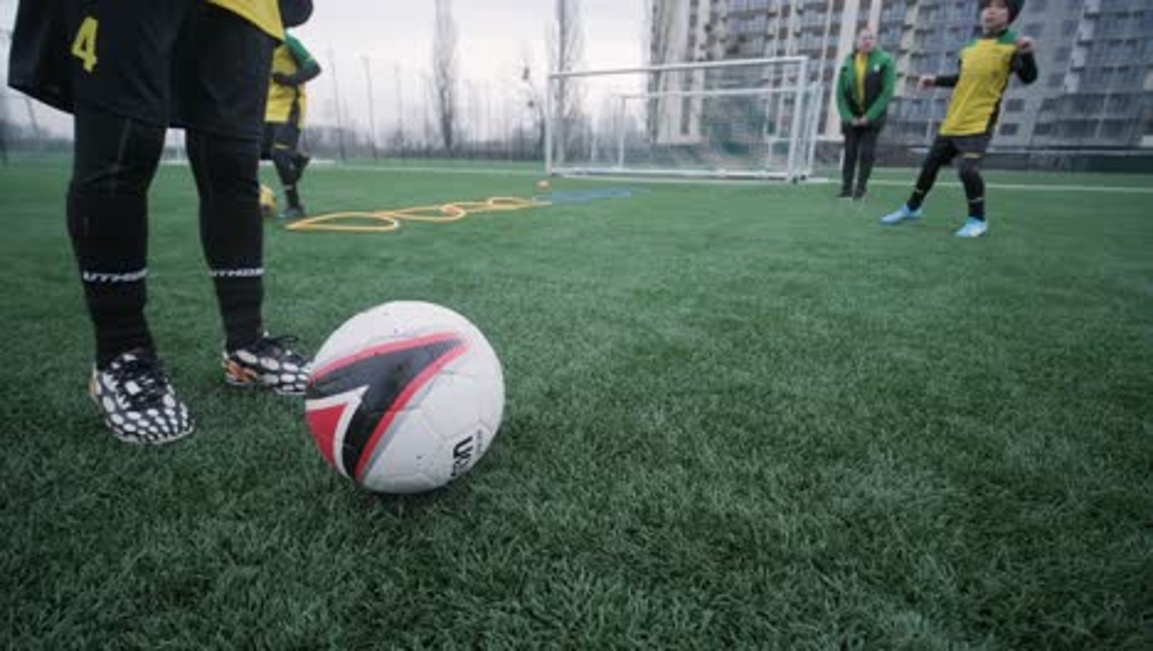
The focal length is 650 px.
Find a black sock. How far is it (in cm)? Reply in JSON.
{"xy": [230, 230], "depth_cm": 102.6}
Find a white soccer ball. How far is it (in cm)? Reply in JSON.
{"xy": [405, 398], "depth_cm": 75.2}
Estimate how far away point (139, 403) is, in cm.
91.9
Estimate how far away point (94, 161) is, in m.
0.85
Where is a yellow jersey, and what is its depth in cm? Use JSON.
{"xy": [981, 85], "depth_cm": 268.7}
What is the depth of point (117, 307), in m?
0.92
